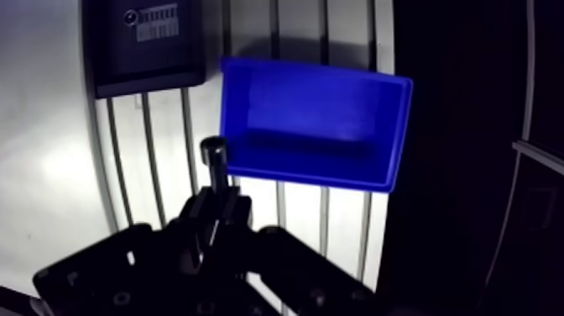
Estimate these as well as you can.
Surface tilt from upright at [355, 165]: 4 deg
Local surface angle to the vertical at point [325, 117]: 86 deg
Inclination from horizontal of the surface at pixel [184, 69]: 63 deg
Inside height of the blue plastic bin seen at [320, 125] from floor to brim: 7.3 cm
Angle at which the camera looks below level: 73 deg
